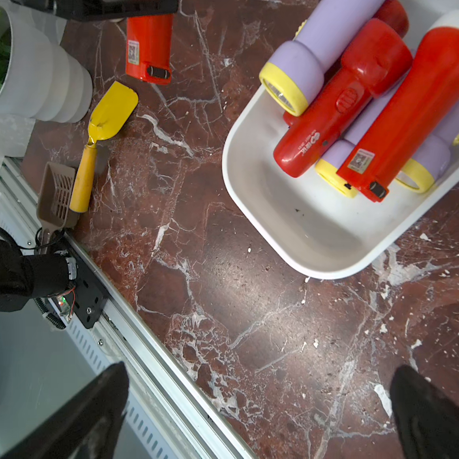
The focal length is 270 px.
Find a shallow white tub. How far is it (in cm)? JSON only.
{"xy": [327, 233], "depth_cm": 27.3}
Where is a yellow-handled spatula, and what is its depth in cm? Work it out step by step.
Position in the image: (117, 104)
Opposite edges: (69, 202), (125, 85)
Size in pixels = √((125 − 69)² + (202 − 85)²) = 130 px
Actual size ≈ 19.1 cm
Depth = focal length × actual size / size in pixels = 270 × 19.1 / 130 = 39.7 cm
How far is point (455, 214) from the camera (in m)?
0.23
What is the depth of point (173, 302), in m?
0.36
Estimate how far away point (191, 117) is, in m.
0.35
